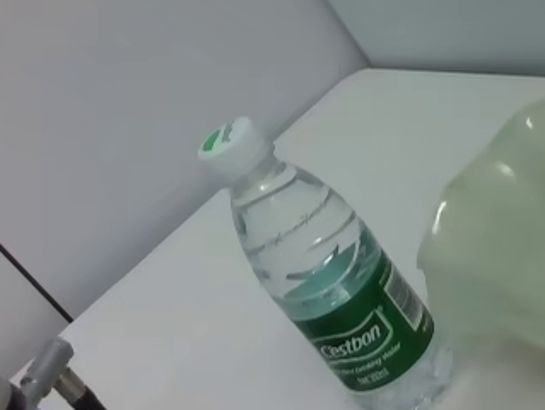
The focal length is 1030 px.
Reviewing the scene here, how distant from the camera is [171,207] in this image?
0.981 metres

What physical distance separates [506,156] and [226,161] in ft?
0.606

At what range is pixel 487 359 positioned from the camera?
0.539m

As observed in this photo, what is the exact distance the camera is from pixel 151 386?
0.744 meters

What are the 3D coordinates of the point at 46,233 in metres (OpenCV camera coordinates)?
(-0.197, 0.024, 0.945)

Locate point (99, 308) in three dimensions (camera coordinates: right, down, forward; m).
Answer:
(-0.146, 0.088, 0.913)

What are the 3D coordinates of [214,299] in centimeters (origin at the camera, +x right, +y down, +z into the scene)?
(-4.3, 7.1, 79.1)

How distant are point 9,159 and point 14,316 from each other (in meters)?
0.139

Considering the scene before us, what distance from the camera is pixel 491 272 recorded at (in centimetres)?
55.2

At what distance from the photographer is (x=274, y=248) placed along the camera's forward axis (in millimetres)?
504

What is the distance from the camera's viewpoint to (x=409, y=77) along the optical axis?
908 millimetres

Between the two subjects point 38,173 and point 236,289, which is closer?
point 236,289

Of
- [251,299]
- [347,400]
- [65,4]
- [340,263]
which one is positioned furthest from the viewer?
[65,4]

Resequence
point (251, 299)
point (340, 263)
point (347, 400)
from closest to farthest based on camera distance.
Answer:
point (340, 263) < point (347, 400) < point (251, 299)

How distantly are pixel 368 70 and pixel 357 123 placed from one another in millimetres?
106

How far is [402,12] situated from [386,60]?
95 millimetres

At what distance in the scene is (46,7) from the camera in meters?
0.898

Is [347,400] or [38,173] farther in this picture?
[38,173]

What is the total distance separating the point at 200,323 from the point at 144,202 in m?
0.225

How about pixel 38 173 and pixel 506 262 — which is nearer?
pixel 506 262

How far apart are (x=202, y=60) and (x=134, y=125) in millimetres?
86

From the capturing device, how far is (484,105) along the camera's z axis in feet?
2.534

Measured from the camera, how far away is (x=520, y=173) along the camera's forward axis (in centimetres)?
58.0
